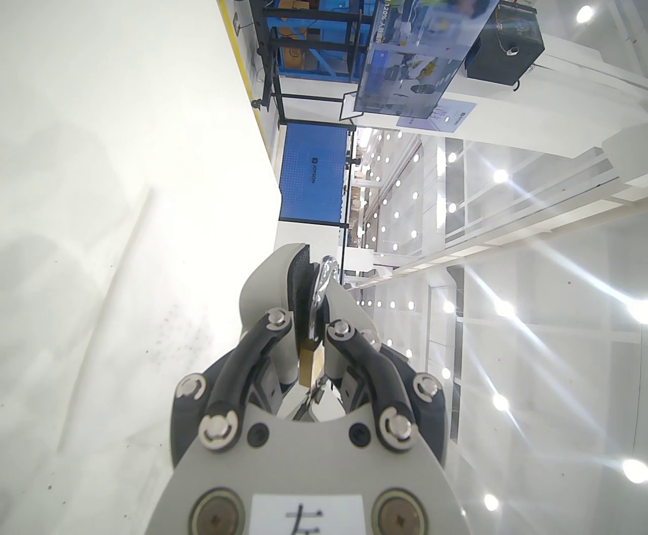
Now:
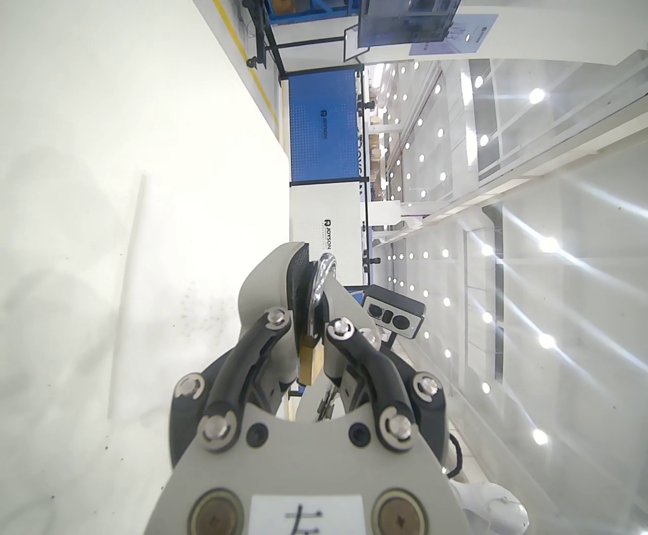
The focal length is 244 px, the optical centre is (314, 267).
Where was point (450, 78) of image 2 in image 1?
[428, 151]
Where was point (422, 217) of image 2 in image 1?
[392, 268]
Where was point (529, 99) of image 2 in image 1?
[494, 178]
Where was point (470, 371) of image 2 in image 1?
hidden
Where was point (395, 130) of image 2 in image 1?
[375, 186]
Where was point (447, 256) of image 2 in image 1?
[412, 308]
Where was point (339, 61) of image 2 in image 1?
[335, 119]
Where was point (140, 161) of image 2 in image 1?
[154, 173]
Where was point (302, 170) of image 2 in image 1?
[289, 208]
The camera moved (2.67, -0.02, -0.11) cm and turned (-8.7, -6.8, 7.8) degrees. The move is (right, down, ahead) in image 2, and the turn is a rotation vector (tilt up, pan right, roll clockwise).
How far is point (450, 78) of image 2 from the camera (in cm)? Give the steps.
In image 1: (428, 151)
Lens distortion: too large to triangulate
Estimated depth ≈ 540.6 cm
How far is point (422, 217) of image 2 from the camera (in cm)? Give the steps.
In image 1: (392, 268)
Lens distortion: small
With the camera's turn undone = (392, 268) rotated by (8.7, 6.8, -7.8) degrees = (423, 217)
Parallax in x = 423 − 422 = 1 px, too small to triangulate
Estimated depth ≈ 696.2 cm
